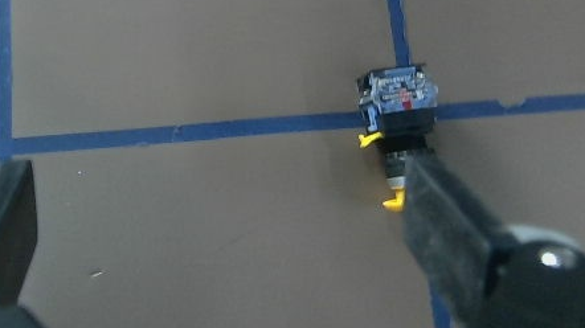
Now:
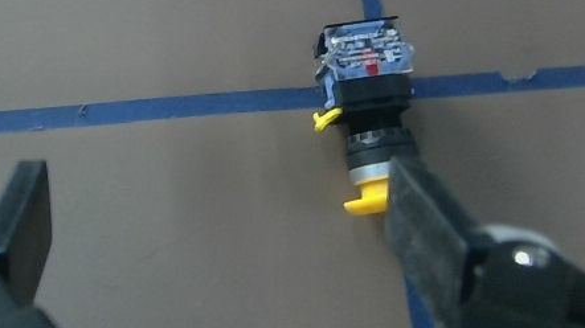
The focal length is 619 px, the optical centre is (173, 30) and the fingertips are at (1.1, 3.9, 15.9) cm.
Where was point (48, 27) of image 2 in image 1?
[145, 63]
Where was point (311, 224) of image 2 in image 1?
[357, 217]
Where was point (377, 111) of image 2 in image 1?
[410, 136]
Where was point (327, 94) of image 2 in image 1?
[370, 120]
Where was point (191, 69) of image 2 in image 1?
[261, 97]
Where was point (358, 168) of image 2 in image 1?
[395, 178]
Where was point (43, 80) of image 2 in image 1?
[144, 105]
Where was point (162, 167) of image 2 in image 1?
[241, 174]
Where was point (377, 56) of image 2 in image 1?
[411, 94]
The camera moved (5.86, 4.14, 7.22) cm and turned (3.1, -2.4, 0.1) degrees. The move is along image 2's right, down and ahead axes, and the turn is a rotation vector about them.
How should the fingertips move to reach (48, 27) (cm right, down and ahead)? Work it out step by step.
In image 1: (145, 63)
Lens distortion: small
With the camera's turn undone = (145, 63) rotated by (-3.1, 2.4, -0.1) degrees = (171, 97)
Shift in x = 171 - 48 = 123 px
Pixels from centre = 171 - 173 = -2 px
Depth = (focal length · move right - pixels from centre · move ahead) / shift = (619 · 5.86 - (-2) · 7.22) / 123 = (3627.34 - (-14.44)) / 123 = 3641.78 / 123 = 29.6 cm
Right of the camera = (x - centre x) · depth / focal length = (48 - 173) · 29.6 / 619 = -6.0 cm
Down from the camera = (y - centre y) · depth / focal length = (27 - 30) · 29.6 / 619 = -0.1 cm
Offset = (right, down, depth) - fingertips = (-6.0, -0.1, 29.6) - (1.1, 3.9, 15.9) = (-7.1, -4.0, 13.7) cm
Between the fingers? no
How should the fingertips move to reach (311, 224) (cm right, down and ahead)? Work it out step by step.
In image 1: (357, 217)
Lens distortion: small
With the camera's turn undone = (357, 217) rotated by (-3.1, 2.4, -0.1) degrees = (390, 257)
Shift in x = 390 - 311 = 79 px
Pixels from centre = 390 - 173 = 217 px
Depth = (focal length · move right - pixels from centre · move ahead) / shift = (619 · 5.86 - 217 · 7.22) / 79 = (3627.34 - 1566.74) / 79 = 2060.6 / 79 = 26.1 cm
Right of the camera = (x - centre x) · depth / focal length = (311 - 173) · 26.1 / 619 = 5.8 cm
Down from the camera = (y - centre y) · depth / focal length = (224 - 30) · 26.1 / 619 = 8.2 cm
Offset = (right, down, depth) - fingertips = (5.8, 8.2, 26.1) - (1.1, 3.9, 15.9) = (4.7, 4.3, 10.2) cm
Between the fingers? no
